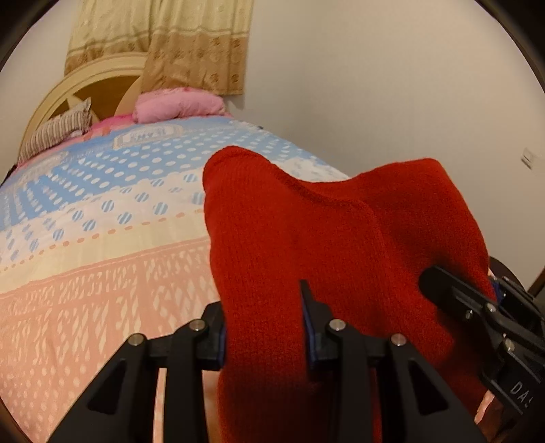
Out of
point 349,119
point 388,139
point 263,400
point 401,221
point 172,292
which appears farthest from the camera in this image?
point 349,119

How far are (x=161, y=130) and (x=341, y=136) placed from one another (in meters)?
1.204

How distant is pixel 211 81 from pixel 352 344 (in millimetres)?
1702

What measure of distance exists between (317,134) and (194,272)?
5.335 feet

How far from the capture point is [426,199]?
4.52 inches

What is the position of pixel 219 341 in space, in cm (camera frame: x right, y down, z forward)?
(-1.9, 4.4, 7.6)

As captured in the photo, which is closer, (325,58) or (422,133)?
(422,133)

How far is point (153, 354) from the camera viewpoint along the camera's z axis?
64mm

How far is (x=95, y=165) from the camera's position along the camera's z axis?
451 mm

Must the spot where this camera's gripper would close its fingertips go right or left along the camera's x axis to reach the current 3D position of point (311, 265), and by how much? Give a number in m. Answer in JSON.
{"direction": "right", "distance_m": 0.031}

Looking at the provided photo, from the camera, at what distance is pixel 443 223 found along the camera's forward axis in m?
0.104

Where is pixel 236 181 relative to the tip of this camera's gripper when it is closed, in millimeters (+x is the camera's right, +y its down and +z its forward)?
(-22, -74, 25)

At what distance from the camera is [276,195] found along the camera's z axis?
0.513ft

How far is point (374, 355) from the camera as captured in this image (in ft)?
0.217

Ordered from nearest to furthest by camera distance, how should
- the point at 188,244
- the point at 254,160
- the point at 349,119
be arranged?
the point at 254,160 → the point at 188,244 → the point at 349,119

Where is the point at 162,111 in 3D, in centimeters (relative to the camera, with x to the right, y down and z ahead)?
(-54.8, -64.2, 86.9)

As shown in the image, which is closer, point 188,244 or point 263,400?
point 263,400

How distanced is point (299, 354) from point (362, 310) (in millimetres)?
55

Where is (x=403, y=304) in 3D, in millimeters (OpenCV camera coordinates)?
(87, 45, 106)

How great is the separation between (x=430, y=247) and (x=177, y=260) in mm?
262

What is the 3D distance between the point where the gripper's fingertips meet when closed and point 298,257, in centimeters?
3.0

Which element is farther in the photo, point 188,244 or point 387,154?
point 387,154

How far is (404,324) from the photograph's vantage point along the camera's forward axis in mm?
97

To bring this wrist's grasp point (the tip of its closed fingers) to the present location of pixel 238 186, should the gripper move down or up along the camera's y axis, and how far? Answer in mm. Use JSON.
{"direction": "up", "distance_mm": 69}

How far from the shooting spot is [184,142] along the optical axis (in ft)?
1.992

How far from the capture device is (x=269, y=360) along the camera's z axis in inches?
3.24

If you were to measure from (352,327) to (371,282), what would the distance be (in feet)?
0.183
